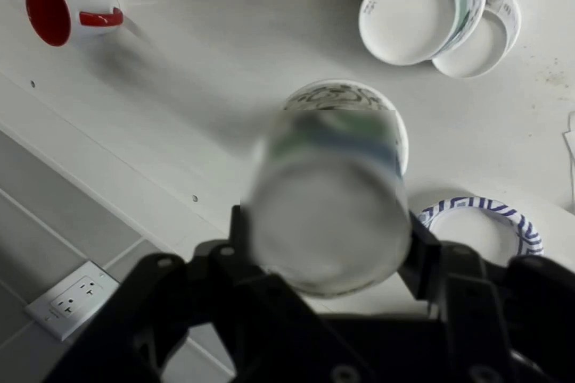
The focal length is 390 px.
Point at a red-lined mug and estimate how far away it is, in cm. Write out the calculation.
Pixel: (64, 19)
Endpoints: (31, 23), (122, 23)
Size in the image = 122 − 31 = 91 px
True size ≈ 13.0 cm
Depth = focal length × true size ÷ size in the image = 390 × 13.0 ÷ 91 = 55.7 cm
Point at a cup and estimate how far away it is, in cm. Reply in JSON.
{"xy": [417, 30], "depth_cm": 25.9}
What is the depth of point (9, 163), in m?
0.695
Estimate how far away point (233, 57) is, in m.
0.567
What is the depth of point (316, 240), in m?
0.154
